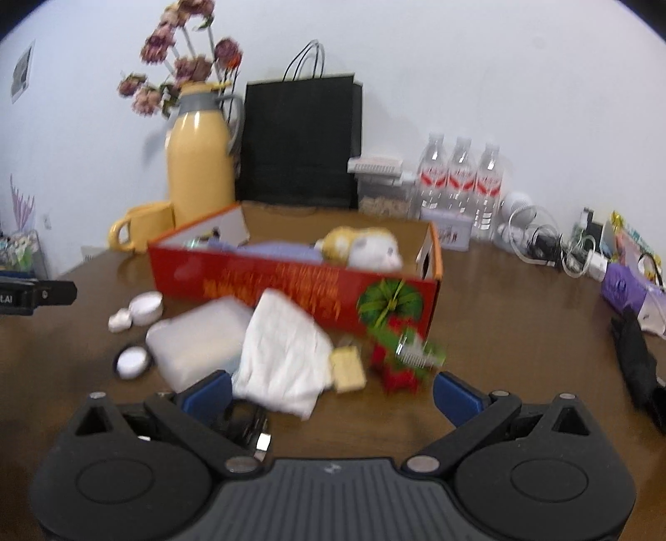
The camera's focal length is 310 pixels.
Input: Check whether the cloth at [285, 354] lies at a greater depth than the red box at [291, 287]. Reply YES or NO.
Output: NO
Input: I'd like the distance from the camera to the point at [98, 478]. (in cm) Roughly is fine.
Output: 4 cm or so.
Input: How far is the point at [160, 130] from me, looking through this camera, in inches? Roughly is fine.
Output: Around 29 in.
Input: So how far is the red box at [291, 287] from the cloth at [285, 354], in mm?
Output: I get 83 mm.
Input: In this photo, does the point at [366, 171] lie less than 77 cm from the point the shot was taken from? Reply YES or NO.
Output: YES
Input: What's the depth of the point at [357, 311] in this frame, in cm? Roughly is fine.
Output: The depth is 29 cm.
